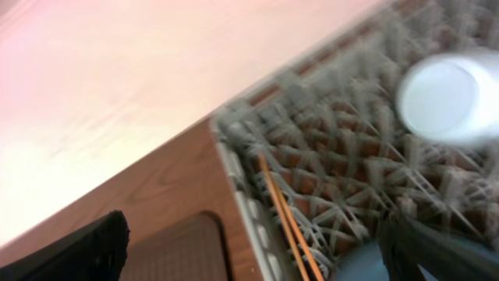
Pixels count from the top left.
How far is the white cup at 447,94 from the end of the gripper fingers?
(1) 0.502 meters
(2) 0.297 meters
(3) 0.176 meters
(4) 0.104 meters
2

